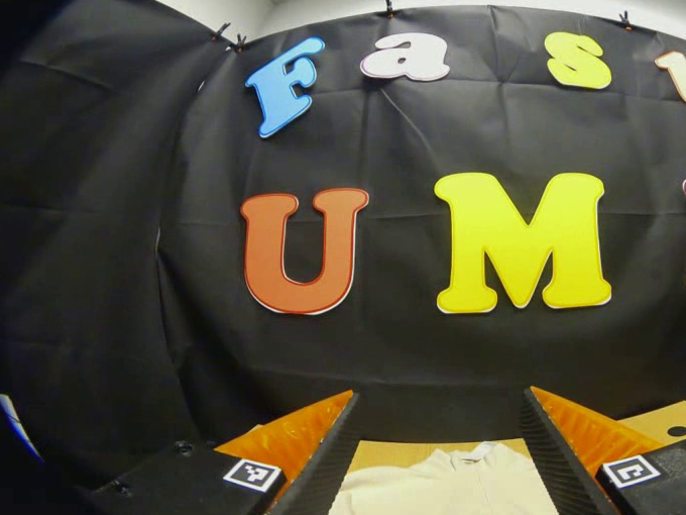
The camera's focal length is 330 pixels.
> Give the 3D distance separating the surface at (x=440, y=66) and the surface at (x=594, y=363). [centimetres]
Approximately 83.6 centimeters.
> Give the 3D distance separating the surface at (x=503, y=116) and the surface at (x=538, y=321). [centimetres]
Approximately 48.7 centimeters.
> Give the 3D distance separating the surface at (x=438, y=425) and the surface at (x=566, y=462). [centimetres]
Approximately 60.3 centimeters.
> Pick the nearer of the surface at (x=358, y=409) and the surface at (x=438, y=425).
The surface at (x=358, y=409) is nearer the lens.
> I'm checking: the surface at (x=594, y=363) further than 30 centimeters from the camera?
yes
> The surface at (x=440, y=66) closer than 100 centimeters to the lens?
yes
